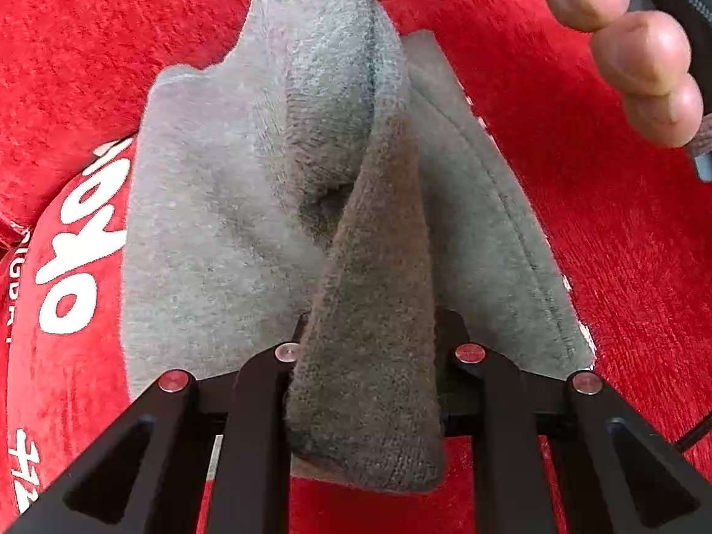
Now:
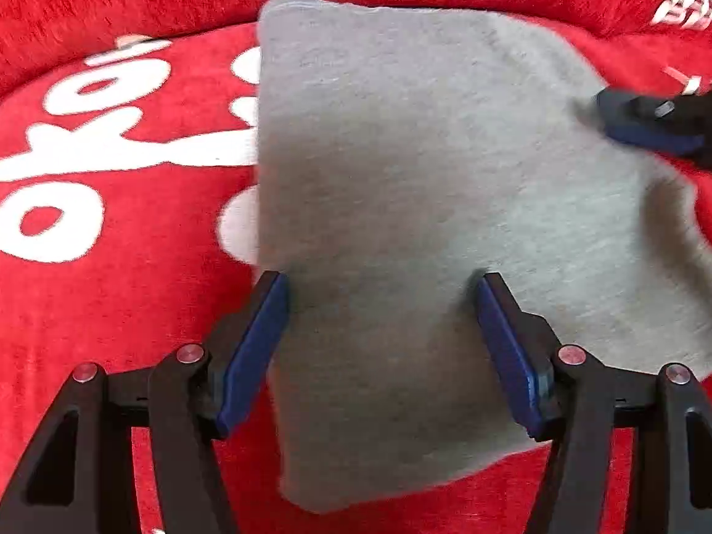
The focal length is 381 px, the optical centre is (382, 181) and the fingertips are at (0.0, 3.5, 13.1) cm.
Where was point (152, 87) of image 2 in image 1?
[119, 185]
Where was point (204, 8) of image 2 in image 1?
[135, 109]
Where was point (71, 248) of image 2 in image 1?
[84, 320]
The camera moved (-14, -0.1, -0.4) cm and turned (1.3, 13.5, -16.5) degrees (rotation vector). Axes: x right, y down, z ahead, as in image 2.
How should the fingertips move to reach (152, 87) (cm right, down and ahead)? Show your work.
Same point in image 1: (119, 185)
Lens distortion: too large to triangulate
Depth by eye ≈ 24.9 cm
Right of the camera ≈ -17.7 cm
Down from the camera ≈ -7.3 cm
From the fingertips = (right, down, depth) − fingertips = (-17.7, -7.3, 24.9) − (0.0, 3.5, 13.1) = (-17.7, -10.8, 11.8) cm
Is that point where the fingertips would close? no
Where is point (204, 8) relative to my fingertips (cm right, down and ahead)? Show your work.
Same point in image 1: (135, 109)
Lens distortion: too large to triangulate
Depth by eye ≈ 26.5 cm
Right of the camera ≈ -14.6 cm
Down from the camera ≈ -14.3 cm
From the fingertips = (right, down, depth) − fingertips = (-14.6, -14.3, 26.5) − (0.0, 3.5, 13.1) = (-14.6, -17.8, 13.4) cm
Is that point where the fingertips would close? no
